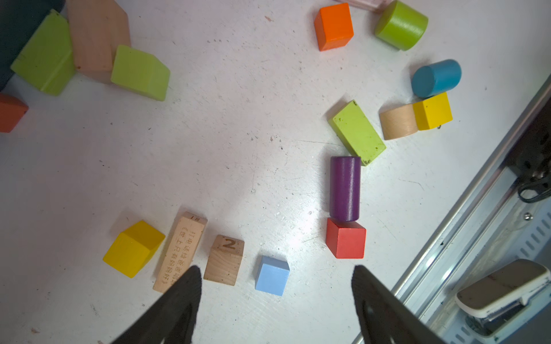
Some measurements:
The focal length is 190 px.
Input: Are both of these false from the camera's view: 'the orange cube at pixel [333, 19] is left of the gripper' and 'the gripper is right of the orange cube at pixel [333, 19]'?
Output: yes
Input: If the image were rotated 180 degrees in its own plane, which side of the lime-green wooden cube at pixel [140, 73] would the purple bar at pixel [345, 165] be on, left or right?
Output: left
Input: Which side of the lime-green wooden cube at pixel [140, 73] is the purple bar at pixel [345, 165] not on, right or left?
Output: left
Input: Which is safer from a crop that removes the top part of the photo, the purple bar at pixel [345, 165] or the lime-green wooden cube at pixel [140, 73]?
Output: the purple bar
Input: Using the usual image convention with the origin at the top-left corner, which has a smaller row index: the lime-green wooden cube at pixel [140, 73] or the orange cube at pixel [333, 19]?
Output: the orange cube
